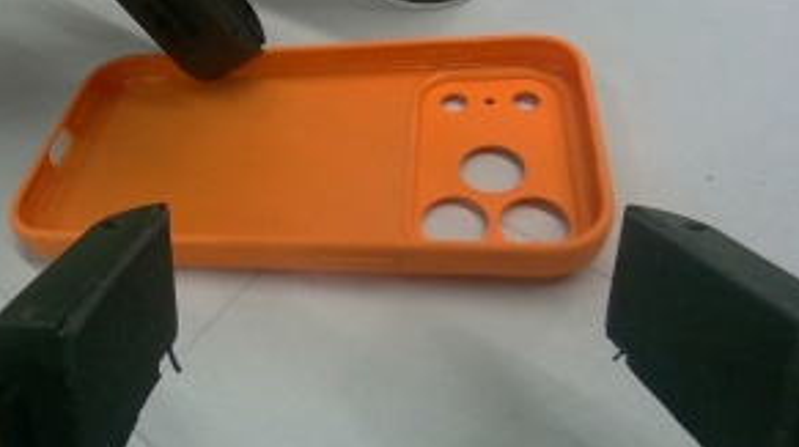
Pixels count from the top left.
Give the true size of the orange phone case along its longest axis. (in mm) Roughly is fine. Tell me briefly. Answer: That's around 155mm.
